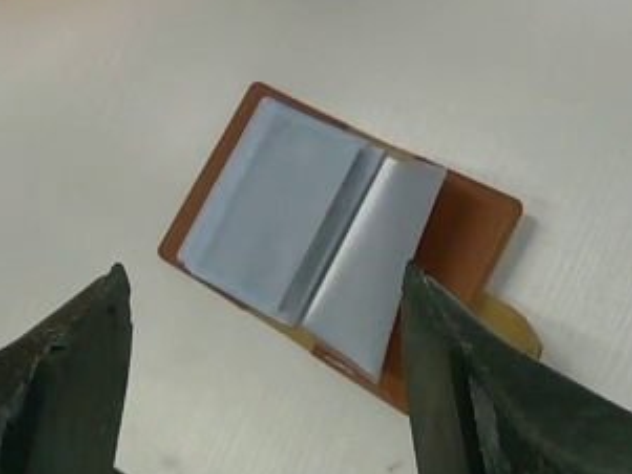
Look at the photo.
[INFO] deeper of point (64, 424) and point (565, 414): point (64, 424)
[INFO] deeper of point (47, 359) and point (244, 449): point (244, 449)
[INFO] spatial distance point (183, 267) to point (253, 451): 3.8 inches
